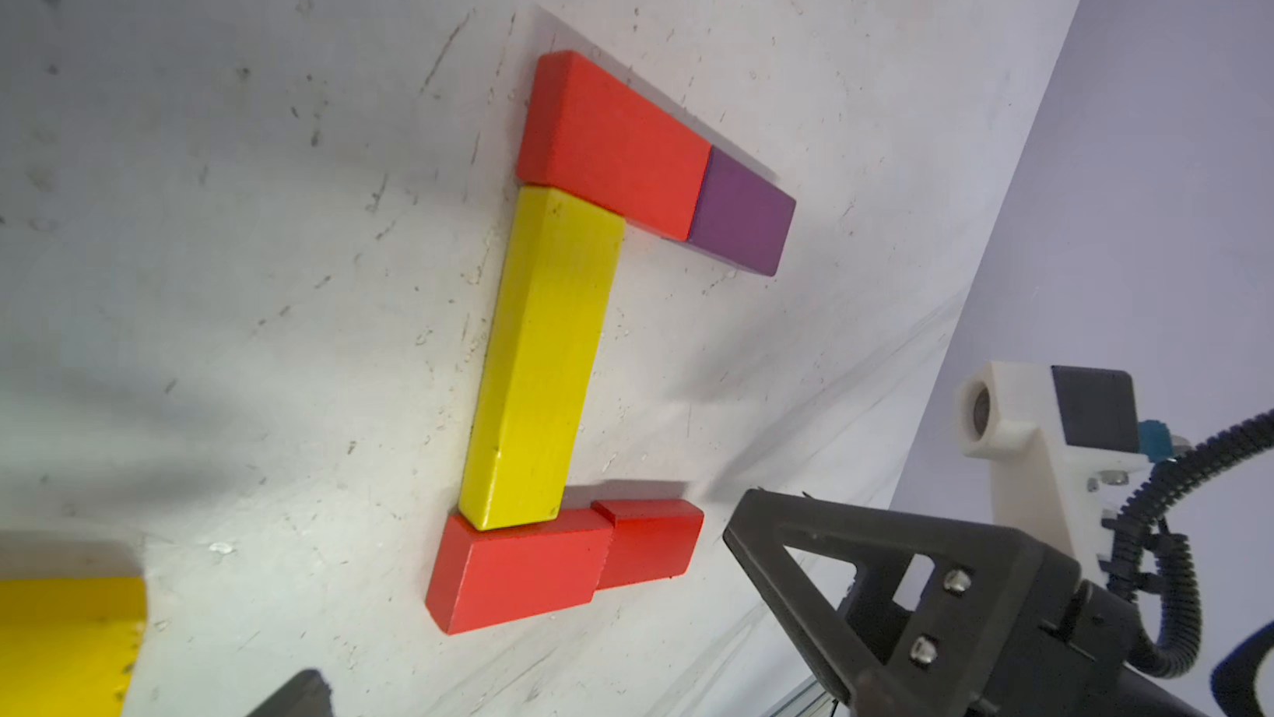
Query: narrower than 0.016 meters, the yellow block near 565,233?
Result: no
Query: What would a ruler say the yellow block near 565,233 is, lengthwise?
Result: about 0.089 meters
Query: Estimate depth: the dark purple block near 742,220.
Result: about 0.186 meters
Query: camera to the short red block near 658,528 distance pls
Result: about 0.212 meters
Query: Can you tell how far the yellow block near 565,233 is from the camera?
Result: about 0.137 meters
